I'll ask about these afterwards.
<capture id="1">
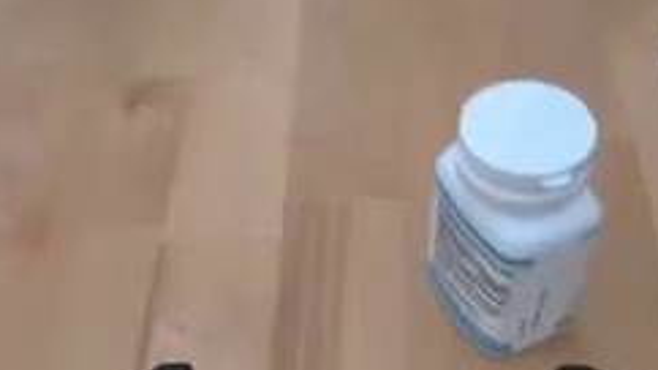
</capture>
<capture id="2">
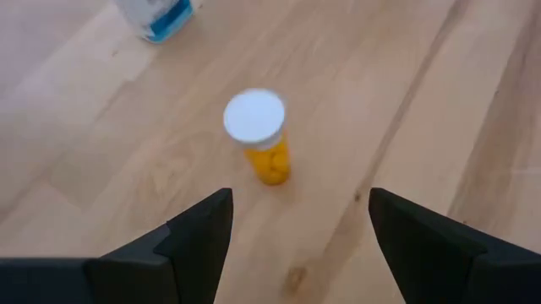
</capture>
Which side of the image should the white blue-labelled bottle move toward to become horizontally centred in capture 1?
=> left
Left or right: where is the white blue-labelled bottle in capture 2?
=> left
